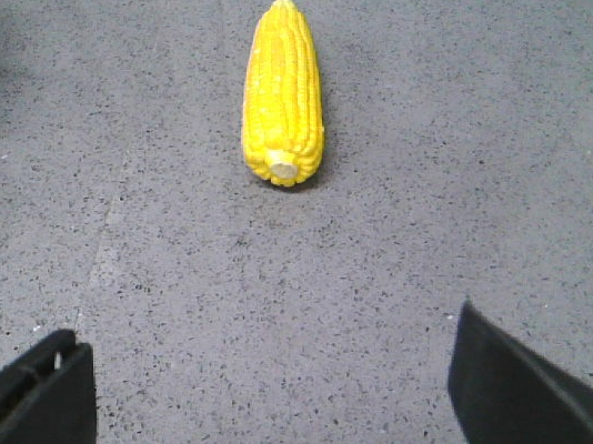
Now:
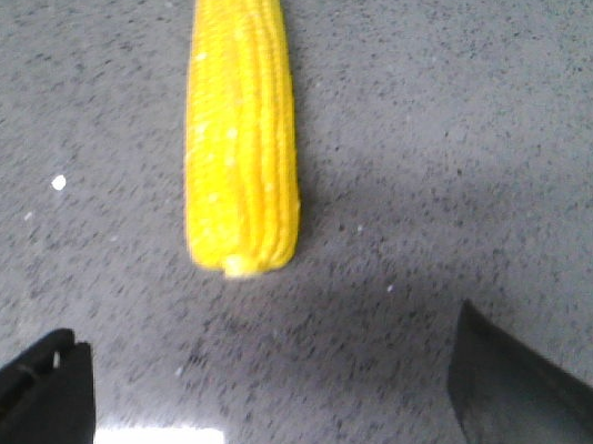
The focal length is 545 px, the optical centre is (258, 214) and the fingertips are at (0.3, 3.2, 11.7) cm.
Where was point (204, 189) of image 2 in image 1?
[257, 109]
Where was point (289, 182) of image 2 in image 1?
[316, 112]
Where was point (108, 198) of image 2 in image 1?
[183, 146]
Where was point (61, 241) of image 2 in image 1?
[146, 168]
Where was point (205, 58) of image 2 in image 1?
[260, 50]
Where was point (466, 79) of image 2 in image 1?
[445, 93]
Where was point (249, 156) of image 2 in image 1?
[289, 90]
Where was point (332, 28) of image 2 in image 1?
[347, 64]
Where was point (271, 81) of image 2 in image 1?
[304, 60]
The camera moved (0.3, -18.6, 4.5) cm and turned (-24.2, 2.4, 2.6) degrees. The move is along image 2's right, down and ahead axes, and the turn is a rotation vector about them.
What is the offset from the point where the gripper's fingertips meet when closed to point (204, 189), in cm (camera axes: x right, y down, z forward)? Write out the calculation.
In image 1: (257, 109)
Lens distortion: small
With the camera's turn undone = (257, 109) rotated by (24.2, -2.4, -2.6) degrees = (220, -169)
Parallax in y = -169 − 189 = -358 px
Pixels from centre = -169 − 214 = -383 px
Depth = (focal length × move down − pixels from centre × move ahead) ÷ parallax = (545 × (-18.6) − (-383) × 4.5) ÷ (-358) = (-10137 − (-1723.5)) ÷ (-358) = -8413.5 ÷ (-358) = 23.5 cm
Right of the camera = (x − centre x) × depth ÷ focal length = (204 − 258) × 23.5 ÷ 545 = -2.3 cm
Down from the camera = (y − centre y) × depth ÷ focal length = (189 − 214) × 23.5 ÷ 545 = -1.1 cm
From the fingertips = (right, down, depth) − fingertips = (-2.3, -1.1, 23.5) − (0.3, 3.2, 11.7) = (-2.6, -4.3, 11.8) cm
Would the fingertips close on that exact spot? no
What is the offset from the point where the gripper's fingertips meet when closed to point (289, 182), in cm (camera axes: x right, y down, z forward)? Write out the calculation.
In image 1: (316, 112)
Lens distortion: small
With the camera's turn undone = (316, 112) rotated by (24.2, -2.4, -2.6) degrees = (290, -166)
Parallax in y = -166 − 182 = -348 px
Pixels from centre = -166 − 214 = -380 px
Depth = (focal length × move down − pixels from centre × move ahead) ÷ parallax = (545 × (-18.6) − (-380) × 4.5) ÷ (-348) = (-10137 − (-1710)) ÷ (-348) = -8427 ÷ (-348) = 24.2 cm
Right of the camera = (x − centre x) × depth ÷ focal length = (289 − 258) × 24.2 ÷ 545 = 1.4 cm
Down from the camera = (y − centre y) × depth ÷ focal length = (182 − 214) × 24.2 ÷ 545 = -1.4 cm
From the fingertips = (right, down, depth) − fingertips = (1.4, -1.4, 24.2) − (0.3, 3.2, 11.7) = (1.1, -4.6, 12.5) cm
Would the fingertips close on that exact spot? no
